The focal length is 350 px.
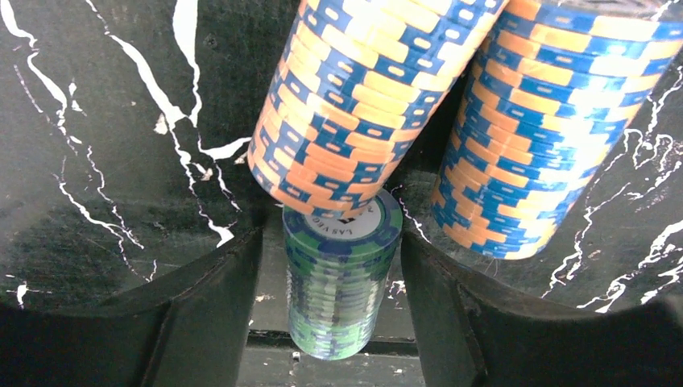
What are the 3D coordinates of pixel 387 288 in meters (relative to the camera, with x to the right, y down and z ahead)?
(0.027, 0.047, 0.180)

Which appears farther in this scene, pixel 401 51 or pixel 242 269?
pixel 242 269

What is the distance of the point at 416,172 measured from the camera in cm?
13.2

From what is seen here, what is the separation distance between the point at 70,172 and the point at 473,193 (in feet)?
0.47

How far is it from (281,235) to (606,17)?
126 mm

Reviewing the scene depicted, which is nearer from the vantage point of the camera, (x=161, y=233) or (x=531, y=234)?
(x=531, y=234)

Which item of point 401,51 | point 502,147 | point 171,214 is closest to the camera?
point 401,51

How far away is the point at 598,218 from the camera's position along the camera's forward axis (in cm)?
14.9

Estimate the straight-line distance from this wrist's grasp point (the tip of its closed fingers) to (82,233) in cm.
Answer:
10.8

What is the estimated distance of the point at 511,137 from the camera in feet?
0.27

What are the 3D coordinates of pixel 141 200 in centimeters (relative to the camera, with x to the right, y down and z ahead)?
(-7.7, 0.1, 13.8)

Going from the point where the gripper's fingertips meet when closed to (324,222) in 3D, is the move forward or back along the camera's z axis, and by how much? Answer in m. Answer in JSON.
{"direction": "back", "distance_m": 0.038}

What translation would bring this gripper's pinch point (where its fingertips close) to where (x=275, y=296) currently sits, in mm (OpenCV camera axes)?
(-29, 34, 33)

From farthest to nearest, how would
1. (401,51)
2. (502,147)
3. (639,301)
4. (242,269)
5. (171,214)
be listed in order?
(639,301) → (171,214) → (242,269) → (502,147) → (401,51)

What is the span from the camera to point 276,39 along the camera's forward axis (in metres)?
0.10

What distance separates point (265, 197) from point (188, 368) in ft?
0.24

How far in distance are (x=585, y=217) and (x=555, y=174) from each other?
8.6 cm

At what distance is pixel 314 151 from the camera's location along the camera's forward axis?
79 millimetres

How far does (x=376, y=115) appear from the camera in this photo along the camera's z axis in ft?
0.24

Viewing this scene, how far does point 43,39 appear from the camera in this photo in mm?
98

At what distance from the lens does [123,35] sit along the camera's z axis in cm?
9.8

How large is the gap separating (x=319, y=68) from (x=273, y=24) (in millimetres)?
38

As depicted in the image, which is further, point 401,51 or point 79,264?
point 79,264

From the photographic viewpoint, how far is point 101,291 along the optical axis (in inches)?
6.99

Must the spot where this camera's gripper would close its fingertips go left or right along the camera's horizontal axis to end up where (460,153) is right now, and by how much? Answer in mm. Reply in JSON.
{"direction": "right", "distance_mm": 37}

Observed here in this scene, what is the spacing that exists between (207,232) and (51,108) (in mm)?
70

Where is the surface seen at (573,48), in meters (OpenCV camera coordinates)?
(0.047, -0.029, 0.067)
